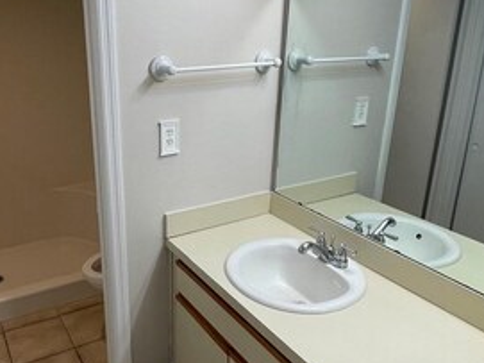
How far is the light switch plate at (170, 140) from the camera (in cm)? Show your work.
Edge pixels: (168, 118), (170, 157)
Physical size: about 14.4 cm
Size in the image = sqrt((170 - 168)^2 + (157 - 118)^2) = 39 px
Focal length: about 450 px
Distance from the camera = focal length * physical size / size in the image = 450 * 14.4 / 39 = 166.2 cm
